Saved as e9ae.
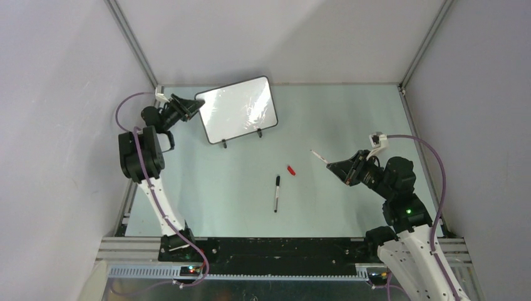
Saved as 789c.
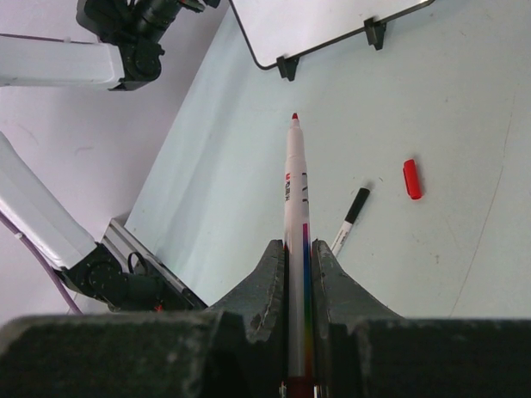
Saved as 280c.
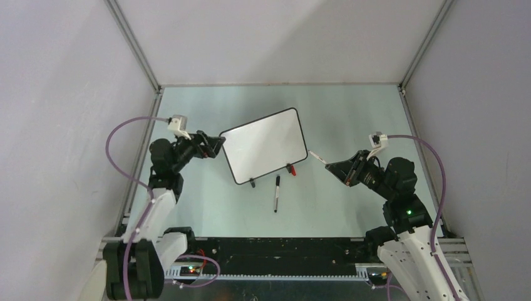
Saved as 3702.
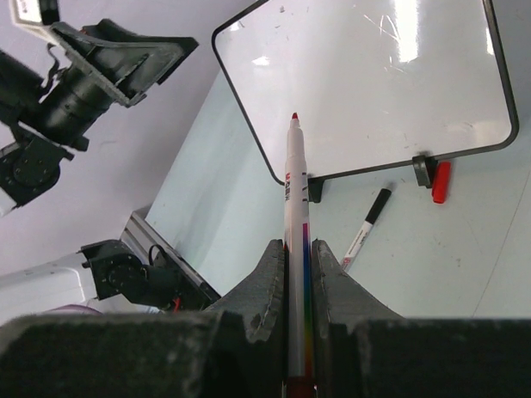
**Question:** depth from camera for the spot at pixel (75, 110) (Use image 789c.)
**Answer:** About 30.2 inches

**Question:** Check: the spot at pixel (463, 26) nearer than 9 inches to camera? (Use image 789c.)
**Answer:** No

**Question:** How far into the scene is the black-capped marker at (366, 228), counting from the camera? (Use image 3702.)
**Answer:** About 15.8 inches

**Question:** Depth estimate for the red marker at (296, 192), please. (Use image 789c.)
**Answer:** About 6.0 inches

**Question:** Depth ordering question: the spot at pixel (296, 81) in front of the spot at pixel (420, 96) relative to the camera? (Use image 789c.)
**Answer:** No

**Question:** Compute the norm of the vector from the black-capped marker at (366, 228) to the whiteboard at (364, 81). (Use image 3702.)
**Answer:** About 6.1 inches

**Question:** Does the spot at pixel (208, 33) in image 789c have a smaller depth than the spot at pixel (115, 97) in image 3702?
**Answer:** No

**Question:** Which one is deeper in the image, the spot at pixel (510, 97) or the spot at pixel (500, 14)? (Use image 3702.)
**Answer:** The spot at pixel (500, 14)

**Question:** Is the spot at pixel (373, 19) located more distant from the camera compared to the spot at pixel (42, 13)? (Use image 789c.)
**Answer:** No

